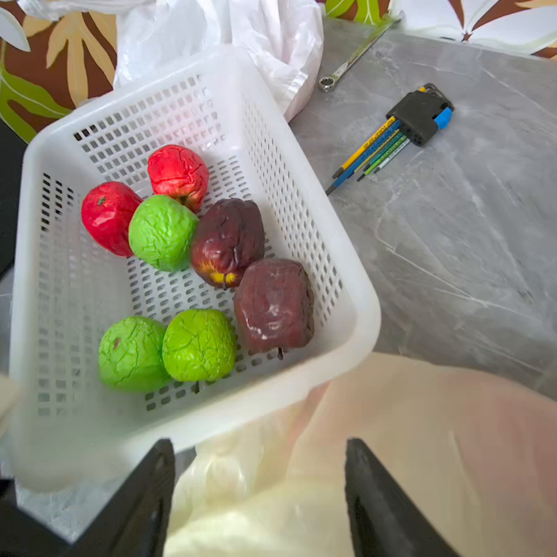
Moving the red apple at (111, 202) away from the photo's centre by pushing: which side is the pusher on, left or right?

Right

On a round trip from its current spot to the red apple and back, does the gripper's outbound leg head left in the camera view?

Yes

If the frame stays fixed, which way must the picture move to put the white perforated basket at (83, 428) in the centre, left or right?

Right

